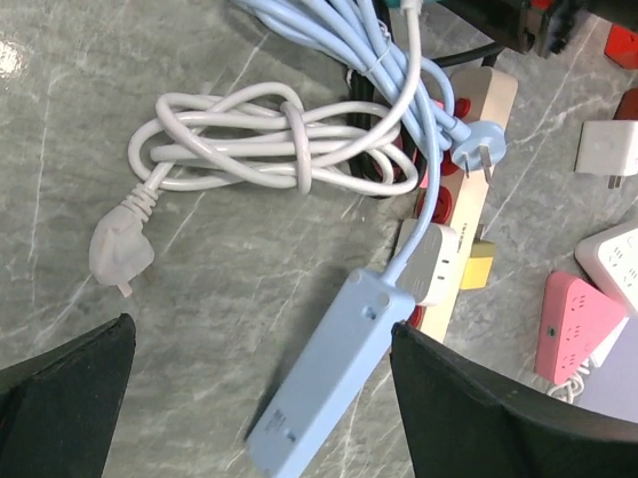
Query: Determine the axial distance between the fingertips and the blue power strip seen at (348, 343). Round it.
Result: Along the gripper's pointing direction, the blue power strip seen at (348, 343) lies ahead of the fingertips by 8 cm.
